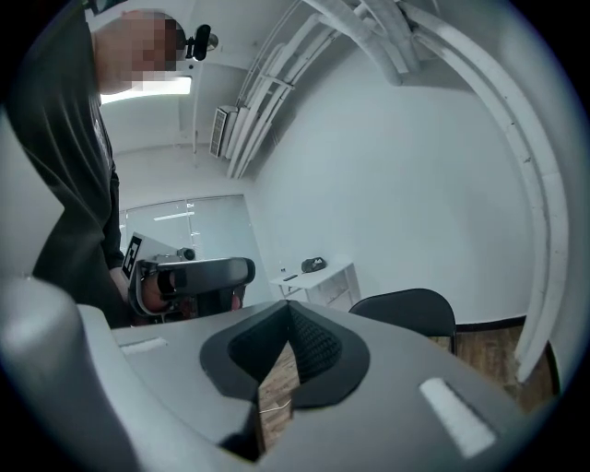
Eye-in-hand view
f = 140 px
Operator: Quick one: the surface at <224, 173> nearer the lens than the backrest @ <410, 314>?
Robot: no
